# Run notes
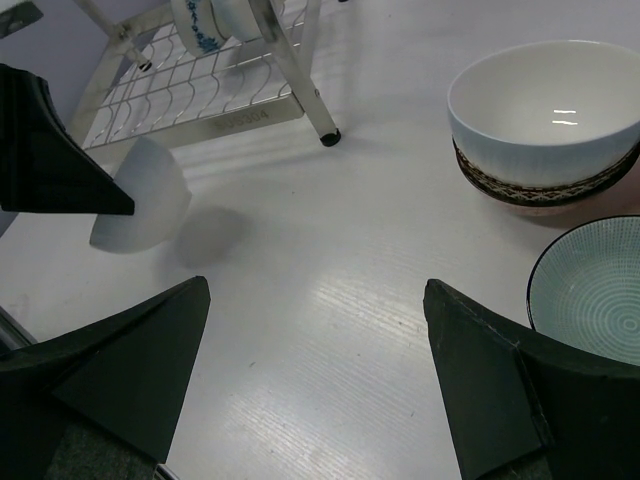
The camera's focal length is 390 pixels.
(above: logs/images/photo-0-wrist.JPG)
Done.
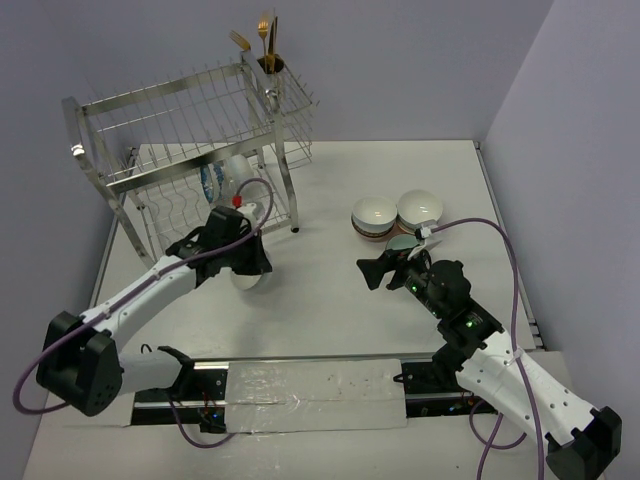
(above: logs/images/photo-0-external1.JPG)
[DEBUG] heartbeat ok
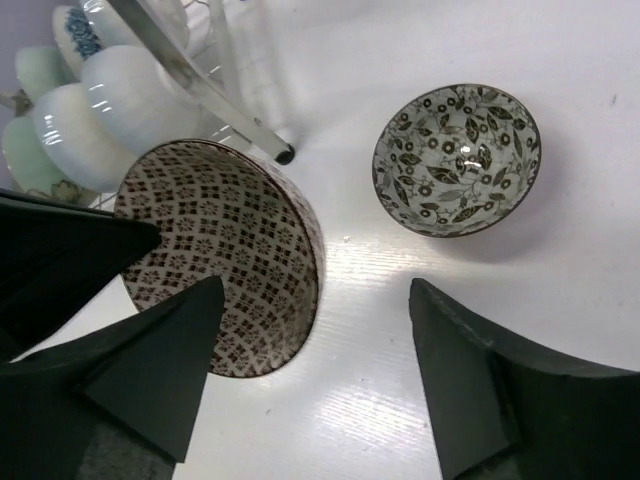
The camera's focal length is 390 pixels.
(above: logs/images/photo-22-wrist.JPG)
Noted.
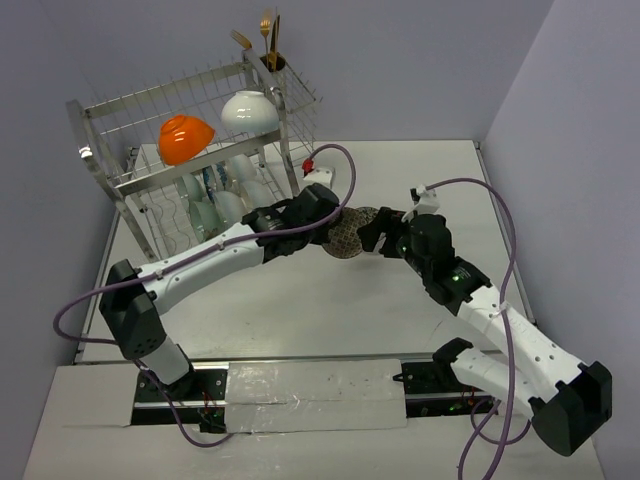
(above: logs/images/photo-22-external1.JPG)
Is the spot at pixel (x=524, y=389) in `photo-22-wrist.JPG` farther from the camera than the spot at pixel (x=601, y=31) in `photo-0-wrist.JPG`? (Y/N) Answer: N.
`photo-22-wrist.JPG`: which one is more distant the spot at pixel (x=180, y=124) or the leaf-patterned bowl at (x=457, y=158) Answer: The spot at pixel (x=180, y=124).
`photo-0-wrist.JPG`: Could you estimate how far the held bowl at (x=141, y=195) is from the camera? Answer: 34.1 cm.
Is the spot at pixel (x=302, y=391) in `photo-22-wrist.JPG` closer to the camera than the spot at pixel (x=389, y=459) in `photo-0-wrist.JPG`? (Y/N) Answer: N.
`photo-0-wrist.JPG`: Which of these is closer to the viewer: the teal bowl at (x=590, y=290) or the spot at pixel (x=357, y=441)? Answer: The teal bowl at (x=590, y=290).
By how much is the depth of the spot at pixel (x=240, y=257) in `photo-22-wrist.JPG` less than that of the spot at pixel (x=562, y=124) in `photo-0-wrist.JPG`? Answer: 4.5 cm.
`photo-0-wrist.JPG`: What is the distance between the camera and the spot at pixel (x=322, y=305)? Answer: 34.8 cm.
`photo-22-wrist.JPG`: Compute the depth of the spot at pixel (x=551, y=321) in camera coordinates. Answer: 27.9 cm.
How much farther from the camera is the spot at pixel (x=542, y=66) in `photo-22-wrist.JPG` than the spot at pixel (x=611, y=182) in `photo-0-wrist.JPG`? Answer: 8.1 cm.
